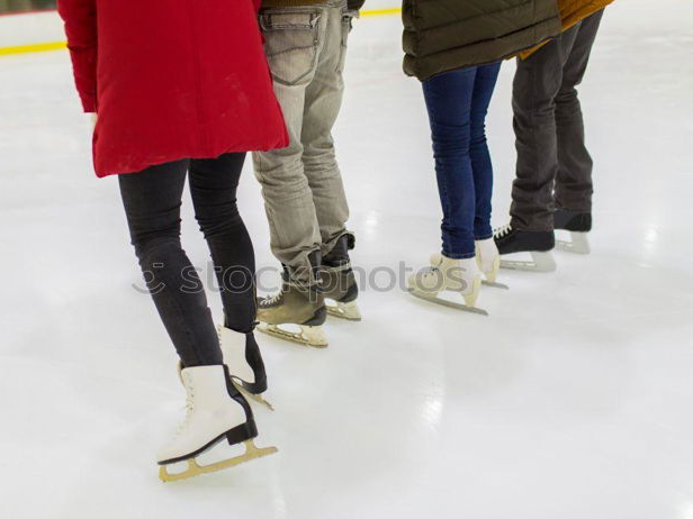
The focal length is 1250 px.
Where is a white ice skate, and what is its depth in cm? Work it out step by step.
Position in the image: (210, 424)
Edge pixels: (191, 476), (227, 372)
Size in the image = sqrt((227 - 191)**2 + (476 - 372)**2) = 110 px
Real size ~ 25.2 cm
Distance = focal length * real size / size in the image = 1250 * 25.2 / 110 = 286.4 cm
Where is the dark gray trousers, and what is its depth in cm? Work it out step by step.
Position in the image: (552, 129)
Edge pixels: (541, 230), (564, 33)
Size in the image = sqrt((564 - 541)**2 + (230 - 33)**2) = 198 px
Real size ~ 61.9 cm
Distance = focal length * real size / size in the image = 1250 * 61.9 / 198 = 390.8 cm
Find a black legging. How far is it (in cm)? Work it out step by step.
Position in the image: (173, 262)
Edge pixels: (178, 163), (212, 363)
Size in the image = sqrt((212 - 178)**2 + (363 - 163)**2) = 203 px
Real size ~ 45.3 cm
Distance = focal length * real size / size in the image = 1250 * 45.3 / 203 = 278.9 cm
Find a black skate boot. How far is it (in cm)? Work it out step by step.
Position in the image: (296, 308)
Edge pixels: (287, 339), (315, 252)
Size in the image = sqrt((315 - 287)**2 + (339 - 252)**2) = 91 px
Real size ~ 25.2 cm
Distance = focal length * real size / size in the image = 1250 * 25.2 / 91 = 346.2 cm
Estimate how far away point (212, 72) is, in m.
2.603
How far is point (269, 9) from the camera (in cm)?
308.4
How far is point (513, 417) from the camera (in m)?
3.088
